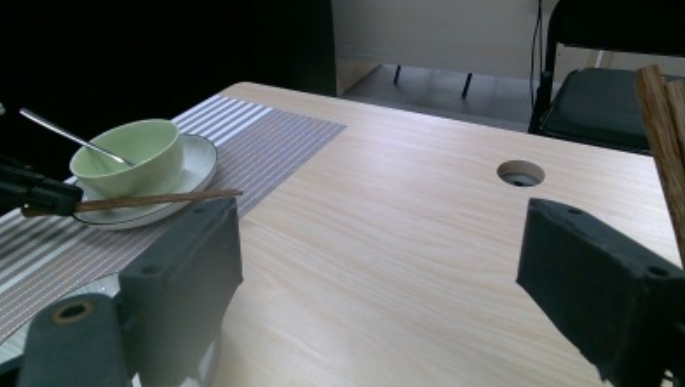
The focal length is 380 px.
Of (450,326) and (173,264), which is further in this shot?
(450,326)

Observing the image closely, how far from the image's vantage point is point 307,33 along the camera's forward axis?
1.51 m

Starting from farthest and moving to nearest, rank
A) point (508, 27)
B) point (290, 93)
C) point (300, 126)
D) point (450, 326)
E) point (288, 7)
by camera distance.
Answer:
point (288, 7) → point (508, 27) → point (290, 93) → point (300, 126) → point (450, 326)

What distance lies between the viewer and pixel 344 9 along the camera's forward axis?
1.75 m

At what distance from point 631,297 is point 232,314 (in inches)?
12.41

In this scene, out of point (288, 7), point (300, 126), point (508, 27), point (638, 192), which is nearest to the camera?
point (638, 192)

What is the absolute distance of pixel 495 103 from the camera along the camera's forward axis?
1.85 m

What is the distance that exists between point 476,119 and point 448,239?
1556 millimetres

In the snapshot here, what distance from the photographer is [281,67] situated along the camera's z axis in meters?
1.71

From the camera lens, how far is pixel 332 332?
304 mm

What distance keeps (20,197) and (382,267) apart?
372 mm

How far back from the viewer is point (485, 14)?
4.646 feet

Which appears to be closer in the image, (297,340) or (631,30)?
(297,340)

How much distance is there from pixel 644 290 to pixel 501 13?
1575 millimetres

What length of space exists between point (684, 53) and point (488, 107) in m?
1.15

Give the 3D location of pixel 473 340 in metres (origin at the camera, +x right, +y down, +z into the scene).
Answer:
(0.098, 0.111, 0.282)

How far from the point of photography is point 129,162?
1.537ft

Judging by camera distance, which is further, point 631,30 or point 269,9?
point 269,9

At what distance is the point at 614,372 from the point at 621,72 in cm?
124.6

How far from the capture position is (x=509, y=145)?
0.47 meters

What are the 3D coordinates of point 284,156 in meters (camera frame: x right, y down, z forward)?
(-0.078, -0.051, 0.514)

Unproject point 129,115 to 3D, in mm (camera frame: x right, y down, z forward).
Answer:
(-758, -277, 1350)

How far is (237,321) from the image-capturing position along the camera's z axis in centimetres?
32.4
